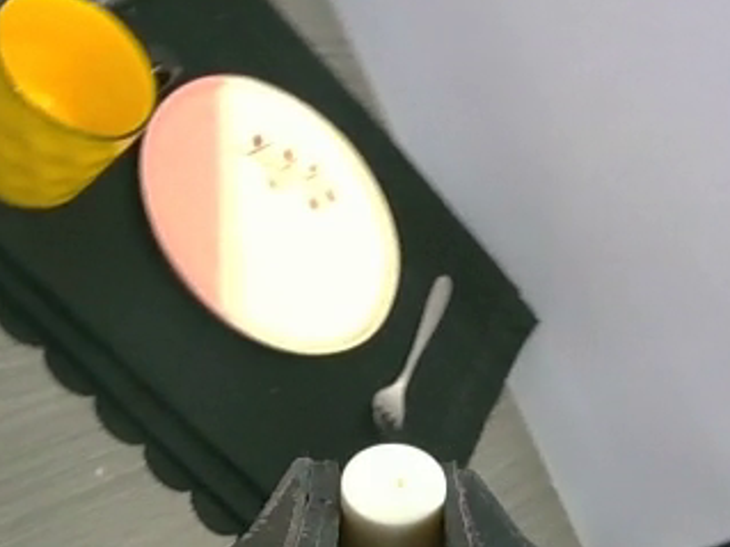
The camera depth at the surface at column 678, row 509 is 72cm.
Straight-line distance, the surface at column 236, row 500 to the surface at column 348, row 26: 50cm.
From where the picture was taken, the surface at column 28, row 481 is about 45cm away.
